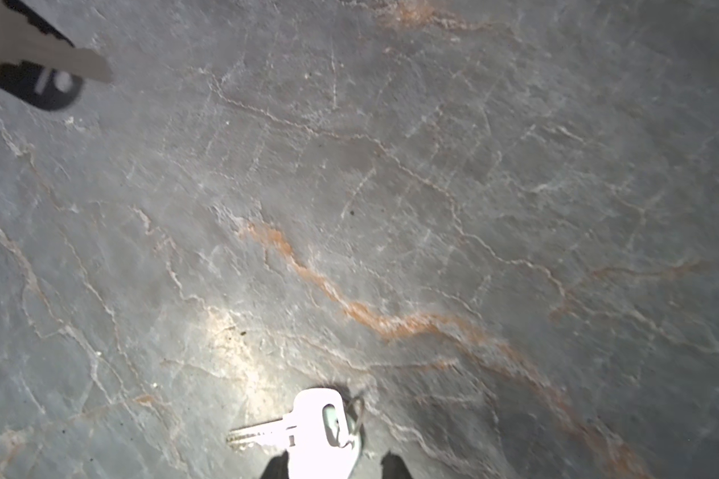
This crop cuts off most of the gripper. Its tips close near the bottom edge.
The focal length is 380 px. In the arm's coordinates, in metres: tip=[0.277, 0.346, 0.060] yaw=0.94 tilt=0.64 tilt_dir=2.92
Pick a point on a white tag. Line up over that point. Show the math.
White tag: at (320, 450)
Where the gripper would land: (366, 422)
Error right in the picture ≈ -0.018 m
Error up in the picture ≈ -0.012 m
Picture right, in the arm's axes = (cos(yaw), sin(yaw)) = (cos(0.94), sin(0.94)) = (0.590, 0.808)
Picture up, in the arm's axes = (-sin(yaw), cos(yaw)) = (-0.808, 0.590)
Move = error right × picture right + error up × picture up = -0.018 × (0.590, 0.808) + (-0.012) × (-0.808, 0.590) = (-0.001, -0.022) m
Goal = tip + move = (0.277, 0.346) + (-0.001, -0.022) = (0.276, 0.324) m
Distance to move = √((-0.001)² + (-0.022)²) = 0.022 m
Lined up before moving (within 0.02 m)? 0.022 ≥ 0.02, so no
